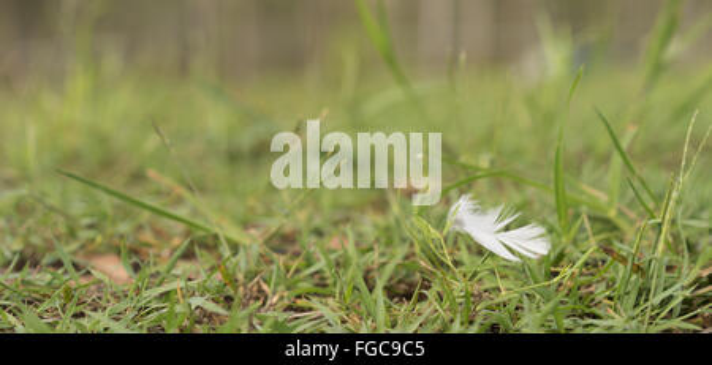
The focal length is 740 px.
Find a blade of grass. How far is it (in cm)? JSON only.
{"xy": [144, 204], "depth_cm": 33.2}
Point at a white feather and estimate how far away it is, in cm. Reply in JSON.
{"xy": [496, 233], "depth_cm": 31.6}
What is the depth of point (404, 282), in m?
0.328
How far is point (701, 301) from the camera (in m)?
0.292
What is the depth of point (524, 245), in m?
0.302
